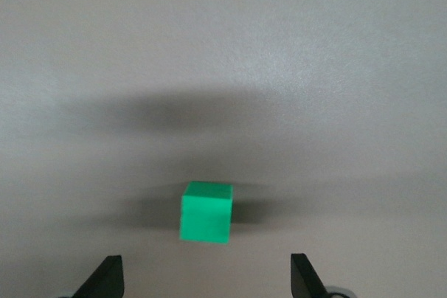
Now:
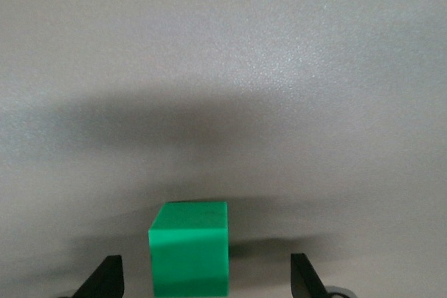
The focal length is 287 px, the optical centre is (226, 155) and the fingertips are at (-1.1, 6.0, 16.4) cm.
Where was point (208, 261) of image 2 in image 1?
[217, 219]
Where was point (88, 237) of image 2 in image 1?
[135, 199]
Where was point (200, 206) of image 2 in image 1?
[214, 183]
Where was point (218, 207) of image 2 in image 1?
[226, 187]
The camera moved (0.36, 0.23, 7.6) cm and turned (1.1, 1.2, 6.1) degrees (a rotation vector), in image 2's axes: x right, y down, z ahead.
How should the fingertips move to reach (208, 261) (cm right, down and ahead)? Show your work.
Match in image 1: (217, 219)
Lens distortion: small
With the camera's turn undone = (217, 219) rotated by (-1.1, -1.2, -6.1) degrees = (218, 226)
Parallax in y = 226 - 261 = -35 px
Pixels from centre = 226 - 155 = 71 px
Depth = (focal length × move down - pixels from centre × move ahead) / parallax = (287 × 0.23 - 71 × 7.6) / (-35) = (66.01 - 539.6) / (-35) = -473.59 / (-35) = 13.5 cm
Right of the camera = (x - centre x) × depth / focal length = (208 - 226) × 13.5 / 287 = -0.8 cm
Down from the camera = (y - centre y) × depth / focal length = (261 - 155) × 13.5 / 287 = 5.0 cm
Offset = (right, down, depth) - fingertips = (-0.8, 5.0, 13.5) - (-1.1, 6.0, 16.4) = (0.3, -1.0, -2.9) cm
If I closed now, would that point be between the fingertips? maybe
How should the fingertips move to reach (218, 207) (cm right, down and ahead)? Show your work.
Match in image 1: (226, 187)
Lens distortion: small
With the camera's turn undone = (226, 187) rotated by (-1.1, -1.2, -6.1) degrees = (224, 193)
Parallax in y = 193 - 207 = -14 px
Pixels from centre = 193 - 155 = 38 px
Depth = (focal length × move down - pixels from centre × move ahead) / parallax = (287 × 0.23 - 38 × 7.6) / (-14) = (66.01 - 288.8) / (-14) = -222.79 / (-14) = 15.9 cm
Right of the camera = (x - centre x) × depth / focal length = (218 - 226) × 15.9 / 287 = -0.4 cm
Down from the camera = (y - centre y) × depth / focal length = (207 - 155) × 15.9 / 287 = 2.9 cm
Offset = (right, down, depth) - fingertips = (-0.4, 2.9, 15.9) - (-1.1, 6.0, 16.4) = (0.7, -3.1, -0.5) cm
If I closed now, would that point be between the fingertips? no
